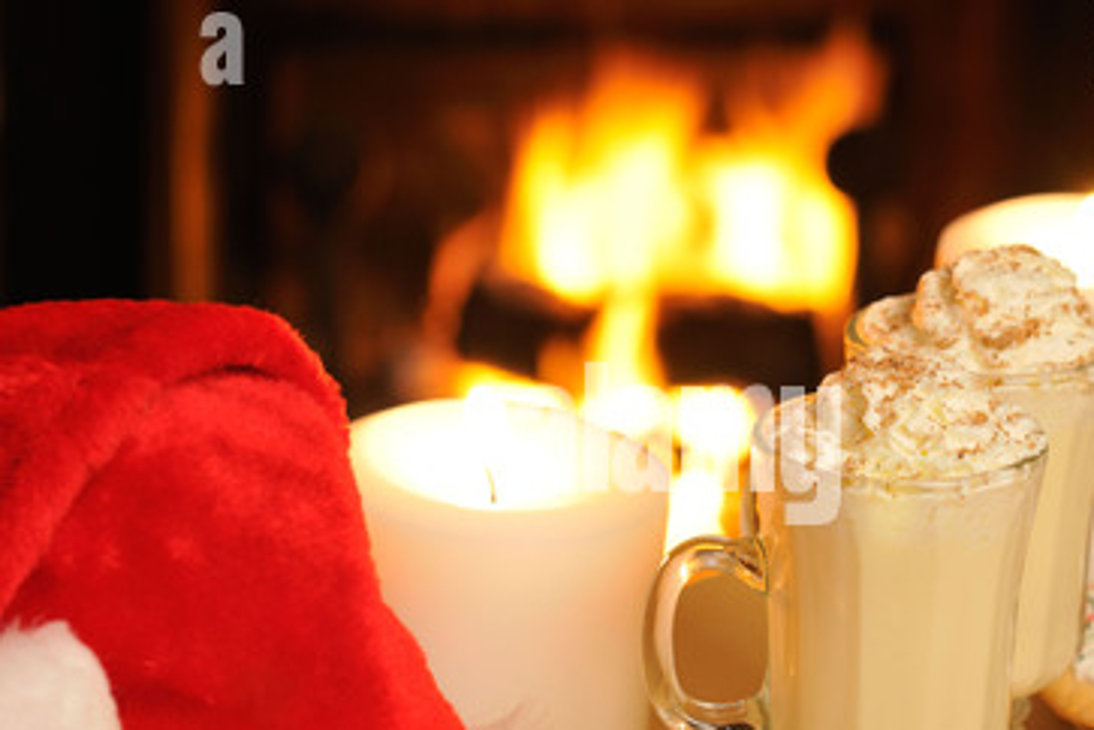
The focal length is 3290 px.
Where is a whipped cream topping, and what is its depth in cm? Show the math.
Position in the image: (905, 420)
Edges: (782, 414), (1044, 432)
Apparent size = √((1044 - 782)² + (432 - 414)²) = 263 px
Actual size ≈ 6.8 cm
Depth = focal length × actual size / apparent size = 3290 × 6.8 / 263 = 85.1 cm
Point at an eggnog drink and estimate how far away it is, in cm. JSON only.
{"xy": [893, 583], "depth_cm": 84.8}
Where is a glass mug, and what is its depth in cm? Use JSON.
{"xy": [1044, 592], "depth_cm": 92.5}
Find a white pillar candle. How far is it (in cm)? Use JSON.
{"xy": [522, 580], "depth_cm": 89.4}
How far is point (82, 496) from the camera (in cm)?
78.8
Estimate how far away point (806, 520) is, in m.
0.846
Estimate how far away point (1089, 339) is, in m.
0.915
